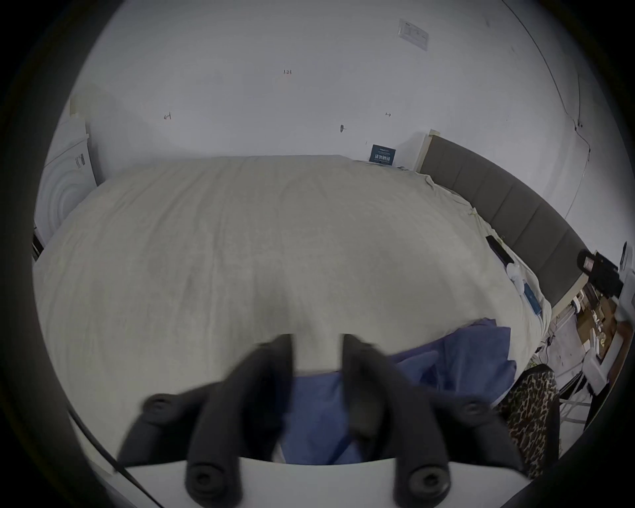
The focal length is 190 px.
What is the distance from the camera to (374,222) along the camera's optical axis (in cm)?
48.8

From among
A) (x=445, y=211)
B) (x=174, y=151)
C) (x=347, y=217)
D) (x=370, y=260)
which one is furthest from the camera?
(x=174, y=151)

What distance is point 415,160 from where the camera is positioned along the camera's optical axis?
1.115 meters

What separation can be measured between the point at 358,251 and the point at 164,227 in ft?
1.489

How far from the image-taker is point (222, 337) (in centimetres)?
21.9

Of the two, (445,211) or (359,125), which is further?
(359,125)

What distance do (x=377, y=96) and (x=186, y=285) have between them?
1.223m

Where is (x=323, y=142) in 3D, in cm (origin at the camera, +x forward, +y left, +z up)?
(94.6, -3.3, 63.9)

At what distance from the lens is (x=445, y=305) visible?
12.65 inches

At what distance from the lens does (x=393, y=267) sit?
0.376 meters

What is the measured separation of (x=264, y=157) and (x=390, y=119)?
0.792 m

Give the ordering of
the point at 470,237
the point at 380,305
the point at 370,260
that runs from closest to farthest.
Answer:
the point at 380,305
the point at 370,260
the point at 470,237

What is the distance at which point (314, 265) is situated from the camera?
1.127 ft

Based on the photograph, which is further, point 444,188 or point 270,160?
point 444,188

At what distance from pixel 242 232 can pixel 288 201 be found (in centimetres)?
17.4

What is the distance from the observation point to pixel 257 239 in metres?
0.366

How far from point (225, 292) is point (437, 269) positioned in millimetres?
453

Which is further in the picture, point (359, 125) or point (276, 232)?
point (359, 125)

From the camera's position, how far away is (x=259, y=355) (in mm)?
82

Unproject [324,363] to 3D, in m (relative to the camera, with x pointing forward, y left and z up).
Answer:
(0.222, -0.009, -0.145)

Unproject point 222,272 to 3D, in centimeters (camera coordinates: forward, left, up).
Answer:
(29.4, 16.4, -3.0)

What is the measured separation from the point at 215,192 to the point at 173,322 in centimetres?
40.2

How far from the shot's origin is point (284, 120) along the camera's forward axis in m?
0.813
